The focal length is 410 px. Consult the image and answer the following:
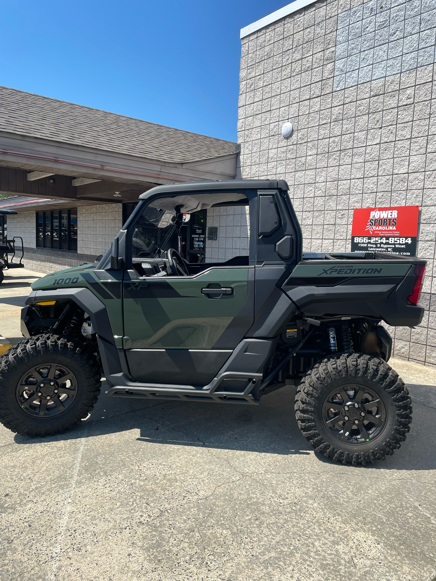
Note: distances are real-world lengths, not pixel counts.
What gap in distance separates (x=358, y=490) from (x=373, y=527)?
38 cm

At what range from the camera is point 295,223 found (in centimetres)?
336

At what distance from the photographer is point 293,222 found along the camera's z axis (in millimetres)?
3348

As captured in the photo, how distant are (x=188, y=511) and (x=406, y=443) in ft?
7.11

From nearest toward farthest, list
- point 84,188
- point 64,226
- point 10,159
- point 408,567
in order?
point 408,567 < point 10,159 < point 84,188 < point 64,226

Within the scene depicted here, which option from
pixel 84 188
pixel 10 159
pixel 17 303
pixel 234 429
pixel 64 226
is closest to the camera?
pixel 234 429

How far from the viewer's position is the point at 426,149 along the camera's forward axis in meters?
5.83

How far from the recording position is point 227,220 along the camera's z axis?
28.5 feet

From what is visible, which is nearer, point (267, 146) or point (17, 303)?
point (267, 146)

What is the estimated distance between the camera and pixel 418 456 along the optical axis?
3484 mm

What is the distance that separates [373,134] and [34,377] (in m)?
5.87

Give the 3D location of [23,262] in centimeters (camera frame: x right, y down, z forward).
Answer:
(-1002, -144, 2125)

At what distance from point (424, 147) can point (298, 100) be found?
8.52ft

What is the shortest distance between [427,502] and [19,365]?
3312 millimetres

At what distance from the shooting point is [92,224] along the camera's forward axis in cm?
1598

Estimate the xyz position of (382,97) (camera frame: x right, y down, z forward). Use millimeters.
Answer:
(2529, -2954, 6309)

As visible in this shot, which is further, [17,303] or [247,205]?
[17,303]

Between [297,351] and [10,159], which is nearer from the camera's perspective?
[297,351]

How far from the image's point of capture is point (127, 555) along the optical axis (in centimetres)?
231

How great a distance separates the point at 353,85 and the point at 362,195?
1.82 meters

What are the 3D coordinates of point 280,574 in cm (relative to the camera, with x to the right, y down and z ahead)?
(33, 152, 220)

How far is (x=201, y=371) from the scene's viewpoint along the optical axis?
3447 millimetres

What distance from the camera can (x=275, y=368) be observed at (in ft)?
11.5
